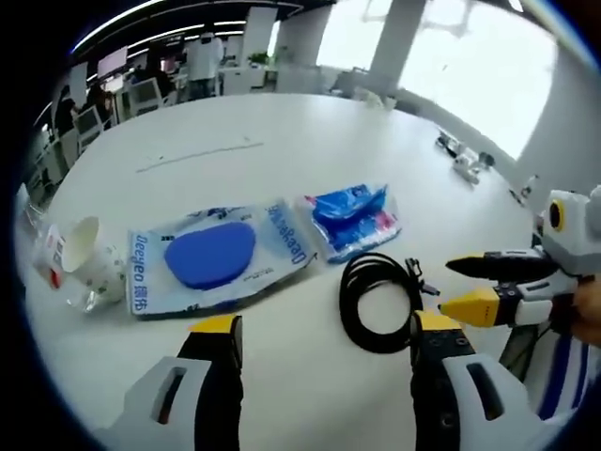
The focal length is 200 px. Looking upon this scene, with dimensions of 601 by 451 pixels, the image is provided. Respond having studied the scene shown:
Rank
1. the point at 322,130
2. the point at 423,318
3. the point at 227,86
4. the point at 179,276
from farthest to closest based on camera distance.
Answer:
the point at 227,86 > the point at 322,130 > the point at 179,276 > the point at 423,318

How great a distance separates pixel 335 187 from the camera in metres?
0.325

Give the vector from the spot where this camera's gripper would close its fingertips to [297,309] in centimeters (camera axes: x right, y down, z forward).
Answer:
(-1.9, 2.4, 5.9)

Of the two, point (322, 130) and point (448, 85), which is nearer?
point (322, 130)

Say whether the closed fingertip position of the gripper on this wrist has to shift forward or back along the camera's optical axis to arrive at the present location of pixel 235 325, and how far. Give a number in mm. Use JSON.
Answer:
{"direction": "back", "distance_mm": 34}

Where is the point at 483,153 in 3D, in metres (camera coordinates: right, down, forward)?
(1.042, -0.502, 0.878)

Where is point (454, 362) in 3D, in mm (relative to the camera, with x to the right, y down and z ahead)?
(55, 53, 54)

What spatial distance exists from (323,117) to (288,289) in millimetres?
586

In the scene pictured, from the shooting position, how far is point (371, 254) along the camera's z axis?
22.9 centimetres

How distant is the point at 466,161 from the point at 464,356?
0.774 metres

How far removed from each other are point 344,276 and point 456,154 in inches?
35.20

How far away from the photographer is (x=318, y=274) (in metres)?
0.214

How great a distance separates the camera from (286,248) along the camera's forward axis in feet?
0.686

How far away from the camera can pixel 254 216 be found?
0.770ft

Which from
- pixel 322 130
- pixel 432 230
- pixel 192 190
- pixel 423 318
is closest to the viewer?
pixel 423 318

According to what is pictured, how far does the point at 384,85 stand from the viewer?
1738mm

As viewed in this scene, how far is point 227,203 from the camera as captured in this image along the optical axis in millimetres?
255

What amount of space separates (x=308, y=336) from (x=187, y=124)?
24.01 inches

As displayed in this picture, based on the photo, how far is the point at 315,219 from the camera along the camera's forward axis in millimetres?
227

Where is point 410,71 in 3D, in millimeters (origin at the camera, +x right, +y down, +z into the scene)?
(1119, -1974, 1663)

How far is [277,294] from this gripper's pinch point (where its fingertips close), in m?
0.077

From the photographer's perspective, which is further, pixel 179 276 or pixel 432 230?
pixel 432 230

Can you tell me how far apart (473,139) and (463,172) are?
150.2cm

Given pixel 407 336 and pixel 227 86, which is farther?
pixel 227 86

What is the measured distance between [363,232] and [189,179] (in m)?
0.290

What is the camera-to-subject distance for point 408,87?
1804 millimetres

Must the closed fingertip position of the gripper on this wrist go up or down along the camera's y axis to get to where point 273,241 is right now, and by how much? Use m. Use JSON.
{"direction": "up", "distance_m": 0.040}
